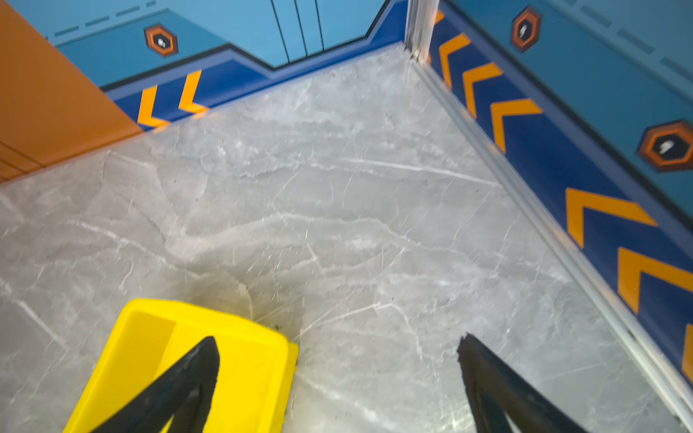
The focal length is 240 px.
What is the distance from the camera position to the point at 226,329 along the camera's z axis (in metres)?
0.23

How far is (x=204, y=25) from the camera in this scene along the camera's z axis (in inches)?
15.55

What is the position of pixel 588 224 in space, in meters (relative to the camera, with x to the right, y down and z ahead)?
(0.322, 0.018, 0.313)

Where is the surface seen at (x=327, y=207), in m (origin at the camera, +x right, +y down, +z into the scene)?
(-0.017, -0.003, 0.353)

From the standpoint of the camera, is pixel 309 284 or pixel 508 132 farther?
pixel 508 132

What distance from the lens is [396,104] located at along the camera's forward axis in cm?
42.3

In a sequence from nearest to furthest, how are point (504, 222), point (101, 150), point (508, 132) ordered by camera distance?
point (504, 222)
point (508, 132)
point (101, 150)

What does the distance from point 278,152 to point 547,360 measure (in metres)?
0.42

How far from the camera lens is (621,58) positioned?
0.23 m

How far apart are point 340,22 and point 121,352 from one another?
55.5 cm

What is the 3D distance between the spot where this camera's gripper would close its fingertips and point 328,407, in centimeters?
21.4

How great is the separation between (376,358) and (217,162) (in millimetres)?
367

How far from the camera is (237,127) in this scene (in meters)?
0.45

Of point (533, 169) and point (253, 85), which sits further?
point (253, 85)

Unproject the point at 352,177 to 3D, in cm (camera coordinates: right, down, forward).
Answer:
(2.1, -4.6, 37.0)

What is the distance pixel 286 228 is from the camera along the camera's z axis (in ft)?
1.14

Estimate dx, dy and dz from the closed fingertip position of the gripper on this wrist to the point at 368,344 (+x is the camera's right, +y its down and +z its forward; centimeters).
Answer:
(3.5, 9.2, 17.9)

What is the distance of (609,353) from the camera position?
0.24 metres

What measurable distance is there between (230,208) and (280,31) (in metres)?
0.31

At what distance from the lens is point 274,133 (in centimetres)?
42.7

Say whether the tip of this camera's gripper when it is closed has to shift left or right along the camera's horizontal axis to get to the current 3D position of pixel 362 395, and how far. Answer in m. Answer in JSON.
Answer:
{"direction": "right", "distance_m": 0.026}

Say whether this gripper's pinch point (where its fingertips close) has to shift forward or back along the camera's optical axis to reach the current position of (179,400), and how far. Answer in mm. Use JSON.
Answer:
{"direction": "back", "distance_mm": 21}

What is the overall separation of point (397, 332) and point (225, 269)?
23.4 centimetres

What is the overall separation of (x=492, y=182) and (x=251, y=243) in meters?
0.35

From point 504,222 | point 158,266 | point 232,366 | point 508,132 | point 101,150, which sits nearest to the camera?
point 232,366

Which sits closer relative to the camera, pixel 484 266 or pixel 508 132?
pixel 484 266

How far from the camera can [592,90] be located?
26.4cm
